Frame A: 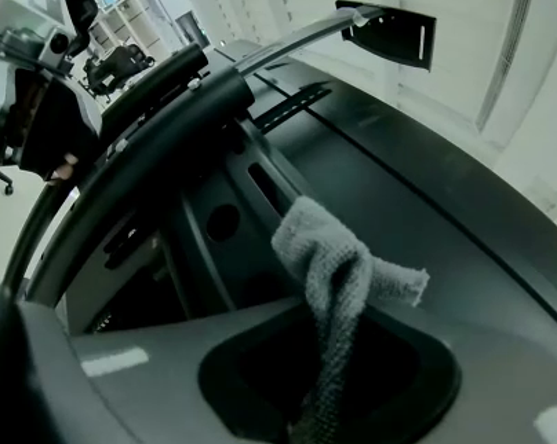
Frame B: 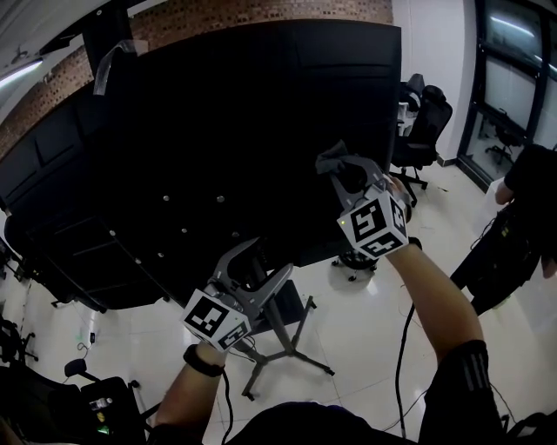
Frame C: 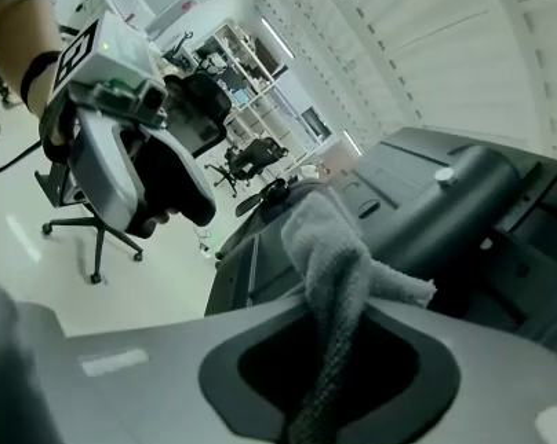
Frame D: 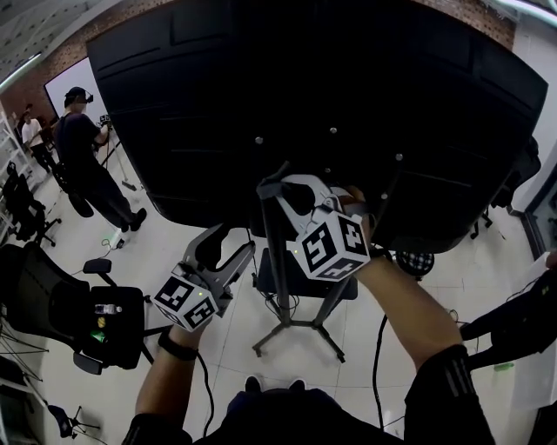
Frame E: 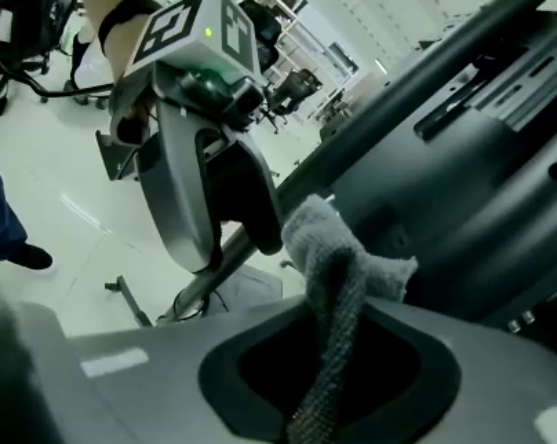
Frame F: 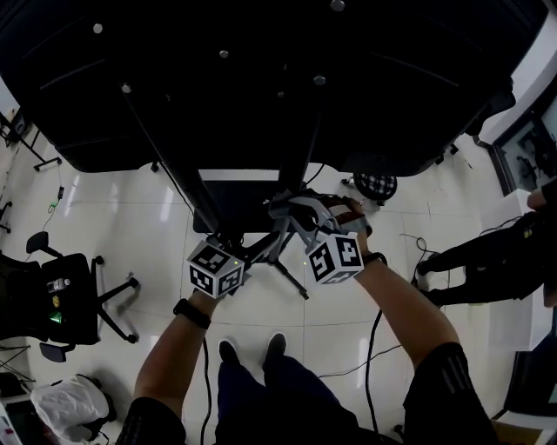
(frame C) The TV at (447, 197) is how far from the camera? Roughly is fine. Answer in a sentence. I'd say 4 inches.
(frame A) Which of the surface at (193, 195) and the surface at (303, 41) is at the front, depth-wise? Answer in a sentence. The nearer one is the surface at (193, 195).
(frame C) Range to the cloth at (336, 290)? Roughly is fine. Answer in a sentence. That's 4 inches.
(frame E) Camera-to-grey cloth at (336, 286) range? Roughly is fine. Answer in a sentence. The depth is 4 inches.
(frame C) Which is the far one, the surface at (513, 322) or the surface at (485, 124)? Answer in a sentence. The surface at (485, 124) sits farther back.
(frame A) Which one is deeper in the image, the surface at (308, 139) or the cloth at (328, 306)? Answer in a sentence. The surface at (308, 139) is further.
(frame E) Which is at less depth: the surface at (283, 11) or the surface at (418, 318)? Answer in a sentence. The surface at (418, 318) is the nearer one.
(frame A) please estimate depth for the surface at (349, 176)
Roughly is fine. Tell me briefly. Roughly 9 inches from the viewpoint.
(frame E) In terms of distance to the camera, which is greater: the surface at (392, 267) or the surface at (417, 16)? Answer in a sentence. It would be the surface at (417, 16).
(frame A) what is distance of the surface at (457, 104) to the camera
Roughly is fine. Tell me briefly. Approximately 40 inches.
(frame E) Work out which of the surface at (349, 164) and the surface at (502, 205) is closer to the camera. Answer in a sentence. That's the surface at (502, 205).
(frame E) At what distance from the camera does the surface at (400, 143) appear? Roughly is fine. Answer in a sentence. That's 11 inches.
